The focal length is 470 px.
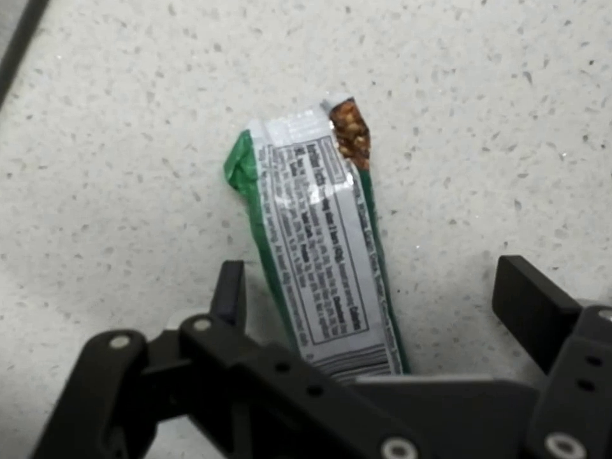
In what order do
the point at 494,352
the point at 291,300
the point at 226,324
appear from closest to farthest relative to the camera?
the point at 226,324, the point at 291,300, the point at 494,352

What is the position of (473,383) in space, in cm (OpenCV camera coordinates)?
(3.3, 3.1, 9.5)

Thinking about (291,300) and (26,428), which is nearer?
(291,300)

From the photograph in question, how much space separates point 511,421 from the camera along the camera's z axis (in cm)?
8.6

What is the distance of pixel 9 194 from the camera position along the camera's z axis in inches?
6.68

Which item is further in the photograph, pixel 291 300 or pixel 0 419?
pixel 0 419

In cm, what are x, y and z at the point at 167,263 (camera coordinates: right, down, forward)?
(-5.3, 1.3, 17.7)

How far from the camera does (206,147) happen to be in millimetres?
164

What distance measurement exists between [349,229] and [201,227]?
5.9 centimetres

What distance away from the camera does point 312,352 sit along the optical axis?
0.155 m

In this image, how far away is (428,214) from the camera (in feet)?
0.559

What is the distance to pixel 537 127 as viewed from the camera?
0.162 m

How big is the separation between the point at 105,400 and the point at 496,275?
130 mm

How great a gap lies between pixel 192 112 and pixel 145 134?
0.75 inches

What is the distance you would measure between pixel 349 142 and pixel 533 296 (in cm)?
7.1

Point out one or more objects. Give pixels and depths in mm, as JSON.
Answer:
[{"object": "green bar", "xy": [323, 255], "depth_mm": 147}]

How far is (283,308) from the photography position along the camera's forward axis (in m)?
0.152

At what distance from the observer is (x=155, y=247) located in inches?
6.89
